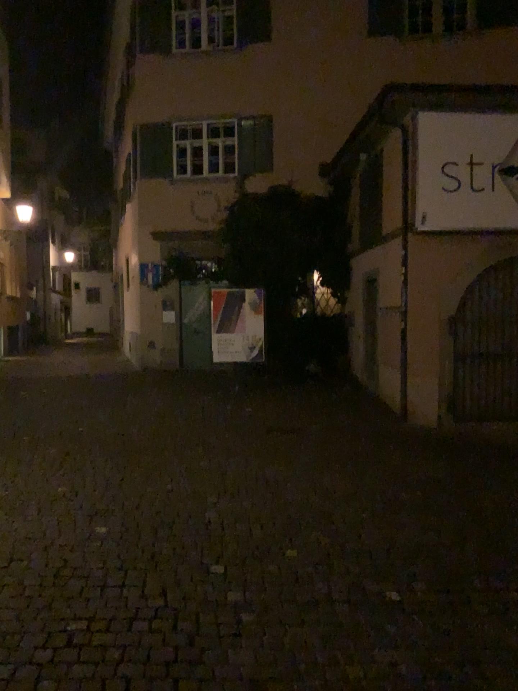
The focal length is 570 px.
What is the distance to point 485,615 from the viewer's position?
3154 mm

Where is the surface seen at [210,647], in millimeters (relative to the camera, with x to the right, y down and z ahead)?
(-221, 1445, 2676)

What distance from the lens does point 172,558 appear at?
11.7 ft

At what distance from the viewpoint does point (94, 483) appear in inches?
191

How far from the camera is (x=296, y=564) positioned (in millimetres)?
3611

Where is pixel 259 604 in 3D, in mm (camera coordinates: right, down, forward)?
(6, 1440, 3098)

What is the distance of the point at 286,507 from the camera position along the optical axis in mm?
4582

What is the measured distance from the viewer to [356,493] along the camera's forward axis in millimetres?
4961

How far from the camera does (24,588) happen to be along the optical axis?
309 cm

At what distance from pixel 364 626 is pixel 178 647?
0.96 metres

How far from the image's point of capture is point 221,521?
4.24 metres

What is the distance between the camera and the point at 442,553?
3.89 meters

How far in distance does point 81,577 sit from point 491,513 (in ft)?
10.5

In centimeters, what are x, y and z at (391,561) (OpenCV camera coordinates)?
(87, 145, 373)
